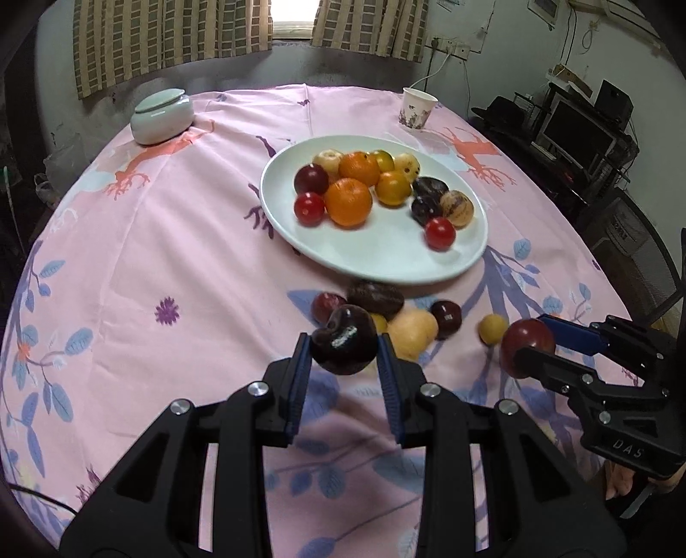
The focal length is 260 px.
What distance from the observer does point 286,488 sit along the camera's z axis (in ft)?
0.413

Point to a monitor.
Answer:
(575,133)

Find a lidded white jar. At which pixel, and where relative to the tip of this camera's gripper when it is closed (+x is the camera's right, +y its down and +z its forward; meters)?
(162,115), offset (-0.329, -0.321, 0.201)

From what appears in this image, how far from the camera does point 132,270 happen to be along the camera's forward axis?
0.204 m

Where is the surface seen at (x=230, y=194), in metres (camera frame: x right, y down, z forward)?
(-0.133, -0.092, 0.283)

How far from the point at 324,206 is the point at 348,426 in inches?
7.68

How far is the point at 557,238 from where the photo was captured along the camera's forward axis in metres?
0.314

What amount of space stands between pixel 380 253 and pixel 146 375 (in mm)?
236

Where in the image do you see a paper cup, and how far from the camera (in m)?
(417,108), 0.427 m

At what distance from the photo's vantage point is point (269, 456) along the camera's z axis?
0.137m

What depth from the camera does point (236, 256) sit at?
0.768ft

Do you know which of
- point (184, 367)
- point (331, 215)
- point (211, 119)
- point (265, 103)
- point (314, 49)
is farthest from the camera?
point (314, 49)

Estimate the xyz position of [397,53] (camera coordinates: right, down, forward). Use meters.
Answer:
(0.219, -0.880, 0.774)

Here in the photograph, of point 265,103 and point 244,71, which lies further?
point 244,71

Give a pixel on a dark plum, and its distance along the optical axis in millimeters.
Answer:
[343,346], 115 millimeters

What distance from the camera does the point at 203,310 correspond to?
0.196 metres

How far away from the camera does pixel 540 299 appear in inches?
9.67

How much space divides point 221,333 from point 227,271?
62 mm

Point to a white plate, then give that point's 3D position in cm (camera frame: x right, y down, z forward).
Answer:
(386, 266), at (4.0, -0.5, 24.2)

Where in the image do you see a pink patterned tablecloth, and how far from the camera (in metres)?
(172,258), 0.220 metres

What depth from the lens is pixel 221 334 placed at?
0.611 ft

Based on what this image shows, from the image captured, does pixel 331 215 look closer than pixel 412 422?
No

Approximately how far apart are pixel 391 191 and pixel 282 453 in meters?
0.266
